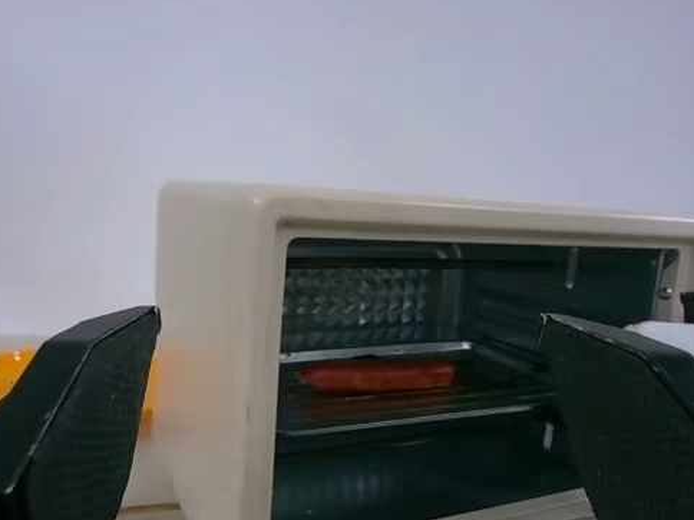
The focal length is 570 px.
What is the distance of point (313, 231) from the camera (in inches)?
9.38

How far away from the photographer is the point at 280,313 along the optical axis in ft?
0.813

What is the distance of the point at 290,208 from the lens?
232 mm

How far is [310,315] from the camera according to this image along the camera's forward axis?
0.489m

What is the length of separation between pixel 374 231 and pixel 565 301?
9.57 inches

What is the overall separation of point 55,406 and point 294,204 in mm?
175

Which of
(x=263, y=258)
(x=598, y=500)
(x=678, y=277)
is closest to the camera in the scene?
(x=598, y=500)

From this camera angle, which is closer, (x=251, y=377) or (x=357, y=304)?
(x=251, y=377)

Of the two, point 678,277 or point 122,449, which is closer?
point 122,449

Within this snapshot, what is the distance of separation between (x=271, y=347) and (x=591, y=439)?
0.176 meters

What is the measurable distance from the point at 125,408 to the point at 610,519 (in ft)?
0.239

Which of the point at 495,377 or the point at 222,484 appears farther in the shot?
the point at 495,377

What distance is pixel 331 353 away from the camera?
500 millimetres

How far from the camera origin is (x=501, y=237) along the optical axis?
0.277 metres

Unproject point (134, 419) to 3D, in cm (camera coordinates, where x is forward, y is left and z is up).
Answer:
(8.6, 3.4, -2.5)

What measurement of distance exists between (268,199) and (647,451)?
17.7 centimetres

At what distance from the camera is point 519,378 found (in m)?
0.459

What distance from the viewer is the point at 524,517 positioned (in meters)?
0.306

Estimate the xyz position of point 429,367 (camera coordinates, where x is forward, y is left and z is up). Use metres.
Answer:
(0.446, -0.064, -0.085)

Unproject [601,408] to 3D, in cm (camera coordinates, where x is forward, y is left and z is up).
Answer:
(8.5, -3.8, -2.2)

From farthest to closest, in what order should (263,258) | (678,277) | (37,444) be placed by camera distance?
(678,277) → (263,258) → (37,444)

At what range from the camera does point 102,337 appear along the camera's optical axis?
7.6cm
